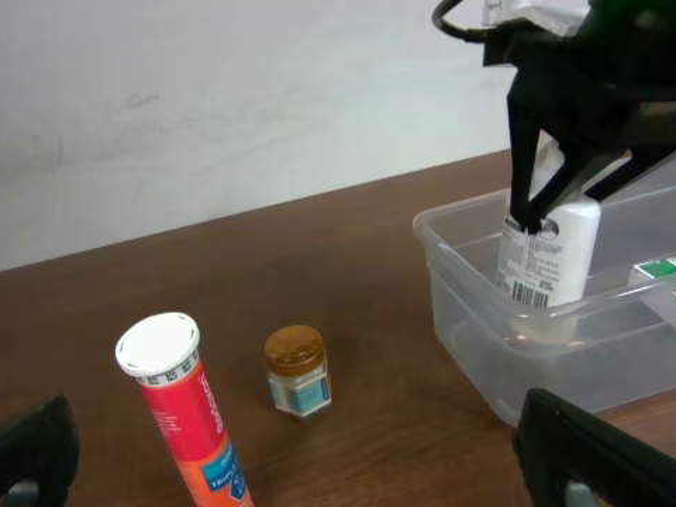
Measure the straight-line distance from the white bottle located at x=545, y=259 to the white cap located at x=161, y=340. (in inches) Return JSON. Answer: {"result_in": 8.5}
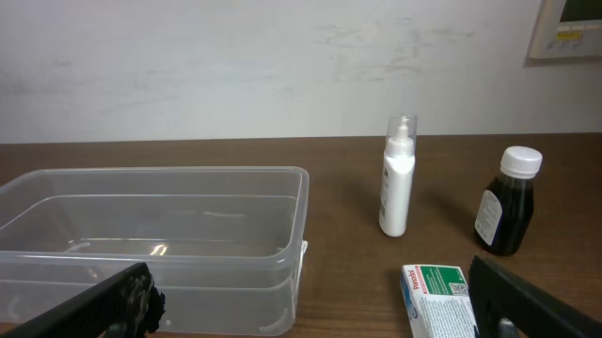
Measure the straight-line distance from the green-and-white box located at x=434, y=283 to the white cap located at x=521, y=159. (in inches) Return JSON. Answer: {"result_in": 5.4}
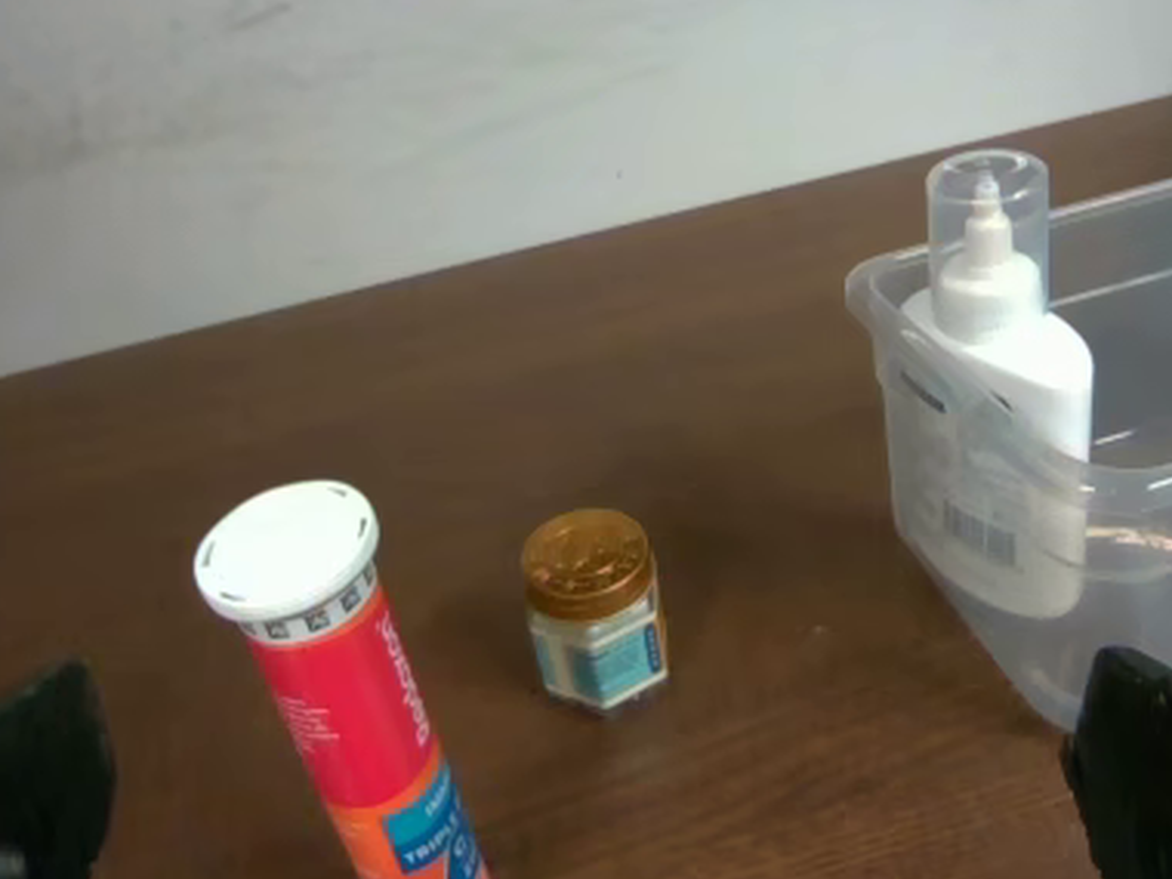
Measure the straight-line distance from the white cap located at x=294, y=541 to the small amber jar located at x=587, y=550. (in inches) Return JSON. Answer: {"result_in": 5.1}
